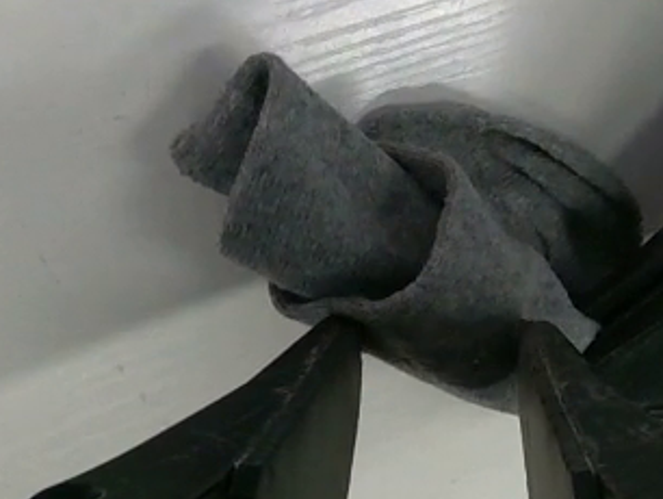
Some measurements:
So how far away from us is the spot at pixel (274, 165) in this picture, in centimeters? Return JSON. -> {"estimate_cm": 13.5}
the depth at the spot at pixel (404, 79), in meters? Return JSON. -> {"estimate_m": 0.160}
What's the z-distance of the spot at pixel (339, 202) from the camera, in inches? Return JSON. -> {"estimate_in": 5.5}
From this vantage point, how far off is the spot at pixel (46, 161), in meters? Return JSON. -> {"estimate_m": 0.147}
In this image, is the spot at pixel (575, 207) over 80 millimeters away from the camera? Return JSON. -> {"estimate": true}
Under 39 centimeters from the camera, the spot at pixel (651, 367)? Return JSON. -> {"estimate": true}
